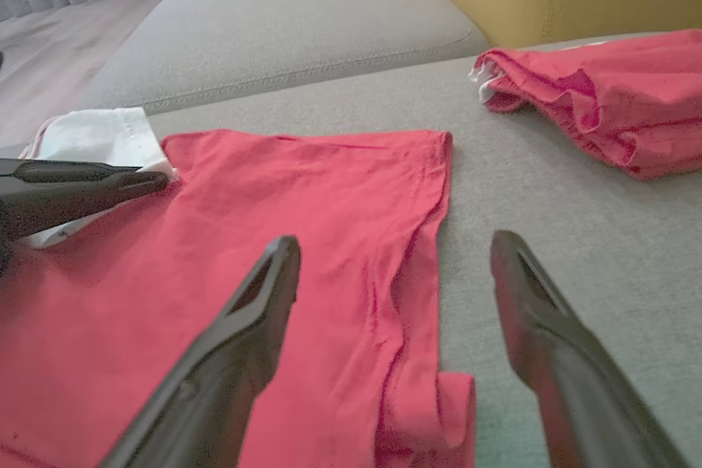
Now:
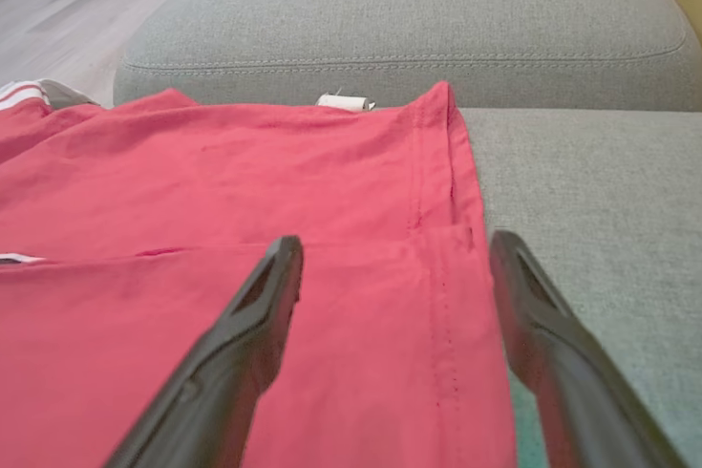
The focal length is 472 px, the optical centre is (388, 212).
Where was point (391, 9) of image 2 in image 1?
[282, 42]
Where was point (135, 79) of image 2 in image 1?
hidden
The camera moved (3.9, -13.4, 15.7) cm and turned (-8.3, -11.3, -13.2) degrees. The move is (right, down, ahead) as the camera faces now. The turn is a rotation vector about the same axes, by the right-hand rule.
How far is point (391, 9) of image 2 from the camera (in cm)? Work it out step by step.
Match in image 1: (282, 42)
Lens distortion: small
With the camera's turn undone = (282, 42) rotated by (8.3, 11.3, 13.2) degrees = (424, -46)
Shift in y = -46 - 9 = -55 px
Pixels from centre = -46 - 212 = -258 px
Depth = (focal length × move down - pixels from centre × move ahead) / shift = (472 × (-13.4) - (-258) × 15.7) / (-55) = (-6324.8 - (-4050.6)) / (-55) = -2274.2 / (-55) = 41.3 cm
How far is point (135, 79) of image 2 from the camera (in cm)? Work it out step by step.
Match in image 1: hidden, so can't triangulate
Depth by eye ≈ 42.4 cm
